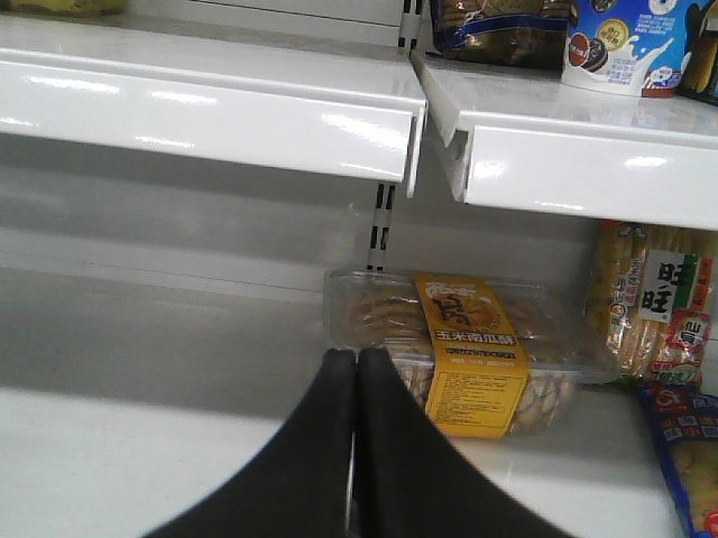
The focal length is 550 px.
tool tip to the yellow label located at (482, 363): 12.7 in.
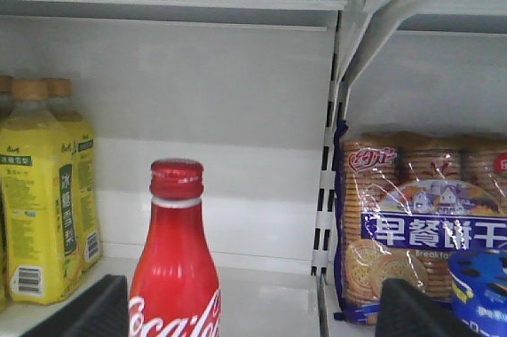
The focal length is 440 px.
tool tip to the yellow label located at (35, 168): 13.8 in.
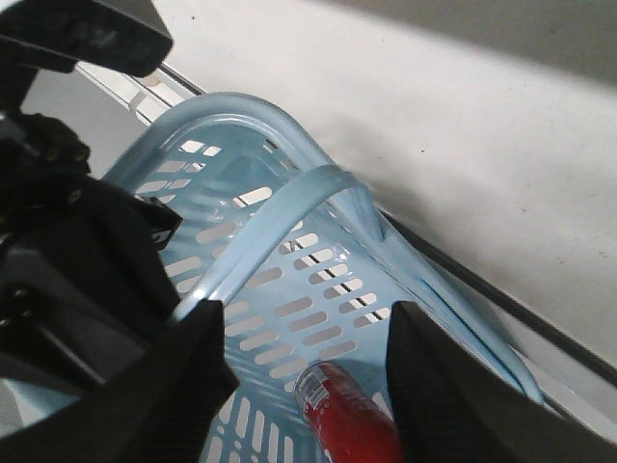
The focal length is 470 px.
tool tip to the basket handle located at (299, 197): 1.6 in.
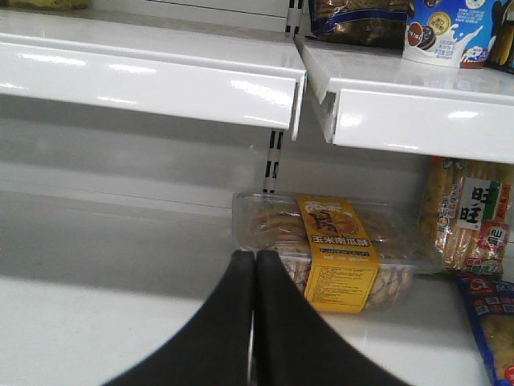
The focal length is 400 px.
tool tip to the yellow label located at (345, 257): 12.7 in.
